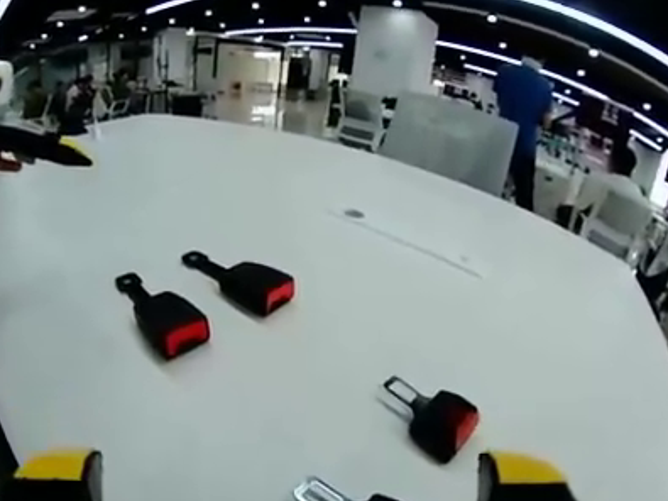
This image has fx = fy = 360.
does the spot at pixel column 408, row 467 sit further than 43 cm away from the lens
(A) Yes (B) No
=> (B) No
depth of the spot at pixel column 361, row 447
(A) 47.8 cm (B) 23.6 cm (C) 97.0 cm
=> (B) 23.6 cm
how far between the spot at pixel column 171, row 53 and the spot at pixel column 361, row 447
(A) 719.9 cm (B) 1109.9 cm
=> (A) 719.9 cm
